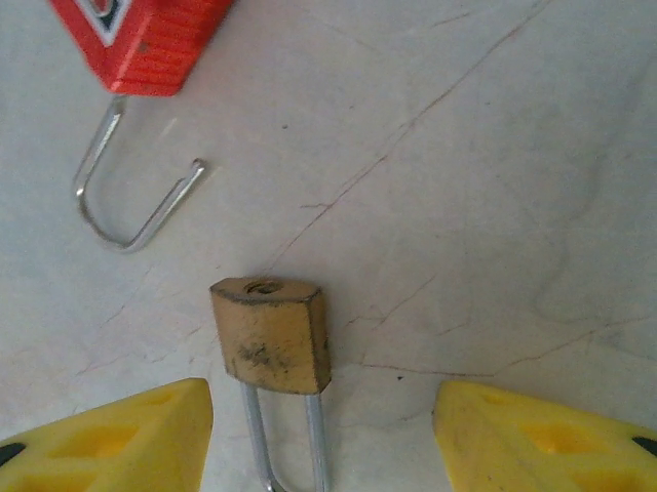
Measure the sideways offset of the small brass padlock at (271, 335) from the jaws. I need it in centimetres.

1.3 cm to the left

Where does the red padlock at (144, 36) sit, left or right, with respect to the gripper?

Left

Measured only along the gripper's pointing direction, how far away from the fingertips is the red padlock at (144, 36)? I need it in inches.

1.2 in

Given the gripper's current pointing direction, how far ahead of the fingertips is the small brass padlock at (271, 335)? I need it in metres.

0.008 m

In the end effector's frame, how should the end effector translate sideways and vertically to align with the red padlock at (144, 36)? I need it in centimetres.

4.0 cm to the left; 7.6 cm up

